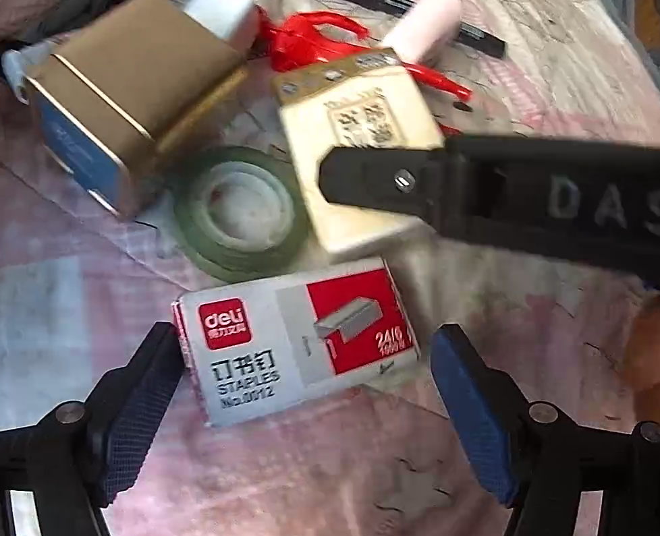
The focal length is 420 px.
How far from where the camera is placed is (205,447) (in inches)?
4.41

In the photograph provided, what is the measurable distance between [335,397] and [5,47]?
0.180 metres

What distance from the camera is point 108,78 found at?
0.295 ft

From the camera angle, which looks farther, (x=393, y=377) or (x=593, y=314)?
(x=593, y=314)

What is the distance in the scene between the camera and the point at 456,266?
6.67 inches

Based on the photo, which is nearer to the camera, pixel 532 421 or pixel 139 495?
pixel 532 421

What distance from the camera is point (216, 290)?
0.372ft

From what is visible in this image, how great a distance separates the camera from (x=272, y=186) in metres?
0.146

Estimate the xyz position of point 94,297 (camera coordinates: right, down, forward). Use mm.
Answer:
(-72, 11, 114)

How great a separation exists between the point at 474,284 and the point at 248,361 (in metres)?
0.104

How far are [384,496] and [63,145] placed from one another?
15.1 cm

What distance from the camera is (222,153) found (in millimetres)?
139

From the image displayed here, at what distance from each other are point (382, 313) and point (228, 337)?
51 mm

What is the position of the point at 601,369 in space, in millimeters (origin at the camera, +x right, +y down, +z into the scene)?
(147, 59, 186)

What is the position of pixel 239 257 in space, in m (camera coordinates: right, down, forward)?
(-0.029, -0.003, 0.130)

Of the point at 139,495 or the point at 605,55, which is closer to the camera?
the point at 139,495

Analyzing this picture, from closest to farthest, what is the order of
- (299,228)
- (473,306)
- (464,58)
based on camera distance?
(299,228) → (473,306) → (464,58)

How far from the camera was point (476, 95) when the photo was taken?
0.730 feet

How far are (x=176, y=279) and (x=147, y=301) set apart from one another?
1.2 centimetres

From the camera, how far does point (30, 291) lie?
0.346 ft

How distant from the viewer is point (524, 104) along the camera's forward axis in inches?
9.53

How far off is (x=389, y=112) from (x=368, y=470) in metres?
0.123

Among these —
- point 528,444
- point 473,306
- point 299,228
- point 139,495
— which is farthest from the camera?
point 473,306
